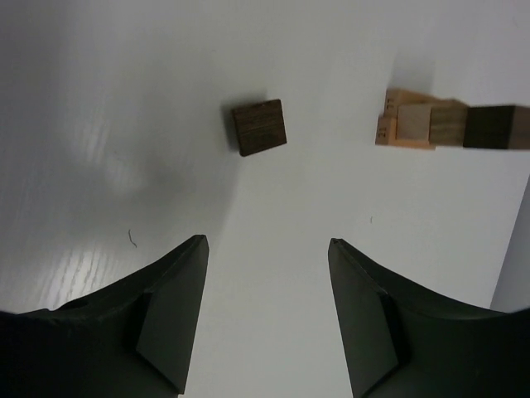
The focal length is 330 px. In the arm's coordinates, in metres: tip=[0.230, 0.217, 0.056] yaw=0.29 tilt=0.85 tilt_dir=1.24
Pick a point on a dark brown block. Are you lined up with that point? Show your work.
Dark brown block: pixel (260, 126)
Going straight down, the gripper lands at: (200, 217)
Gap right in the picture: about 0.035 m
Gap up in the picture: about 0.057 m
Picture right, in the arm's axes = (cos(yaw), sin(yaw)) = (cos(0.29), sin(0.29)) = (0.958, 0.286)
Picture up, in the arm's axes = (-sin(yaw), cos(yaw)) = (-0.286, 0.958)
Move = gap right * picture right + gap up * picture up = 0.035 * (0.958, 0.286) + 0.057 * (-0.286, 0.958) = (0.017, 0.065) m
Target = tip + move = (0.230, 0.217) + (0.017, 0.065) = (0.247, 0.282) m
Length of the move = sqrt(0.017^2 + 0.065^2) = 0.067 m
Lined up (within 0.02 m)? 0.067 >= 0.02, so no
